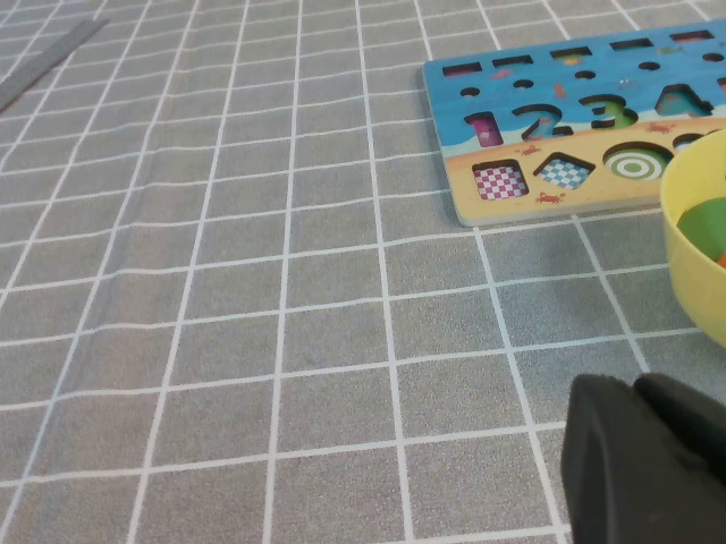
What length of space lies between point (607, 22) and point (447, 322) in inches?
12.75

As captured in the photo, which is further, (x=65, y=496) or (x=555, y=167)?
(x=555, y=167)

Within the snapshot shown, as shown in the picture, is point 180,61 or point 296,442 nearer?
point 296,442

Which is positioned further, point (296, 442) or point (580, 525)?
point (296, 442)

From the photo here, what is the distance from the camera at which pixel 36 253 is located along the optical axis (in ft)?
1.304

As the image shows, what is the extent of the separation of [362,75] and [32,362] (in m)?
0.301

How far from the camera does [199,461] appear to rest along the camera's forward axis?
0.272m

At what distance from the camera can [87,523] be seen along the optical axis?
25.9 cm

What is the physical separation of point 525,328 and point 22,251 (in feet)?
0.947

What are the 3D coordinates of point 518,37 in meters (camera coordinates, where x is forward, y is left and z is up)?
(0.513, -0.114, 0.178)

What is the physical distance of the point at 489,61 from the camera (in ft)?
1.577

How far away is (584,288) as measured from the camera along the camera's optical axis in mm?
312

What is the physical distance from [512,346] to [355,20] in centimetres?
38.7

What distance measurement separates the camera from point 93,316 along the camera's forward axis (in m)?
0.348

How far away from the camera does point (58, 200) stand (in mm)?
438

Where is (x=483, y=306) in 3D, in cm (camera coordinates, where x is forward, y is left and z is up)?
(31.2, -5.4, -1.3)

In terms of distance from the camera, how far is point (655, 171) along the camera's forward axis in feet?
1.197
